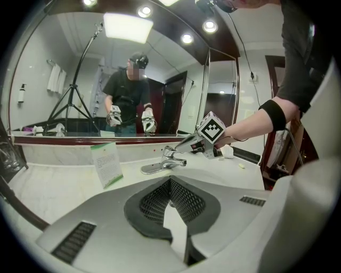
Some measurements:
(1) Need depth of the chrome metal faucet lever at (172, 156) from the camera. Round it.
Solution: Depth: 39 centimeters.
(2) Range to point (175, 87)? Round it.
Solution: I'd estimate 145 centimeters.
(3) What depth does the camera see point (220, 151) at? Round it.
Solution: It's 29 centimeters away.
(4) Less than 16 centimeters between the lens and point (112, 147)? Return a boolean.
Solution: False
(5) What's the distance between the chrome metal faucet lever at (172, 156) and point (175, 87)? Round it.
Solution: roughly 149 centimeters
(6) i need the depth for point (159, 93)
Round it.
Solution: Point (159, 93) sits about 176 centimeters away.
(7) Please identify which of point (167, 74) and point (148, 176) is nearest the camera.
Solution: Closer: point (148, 176)
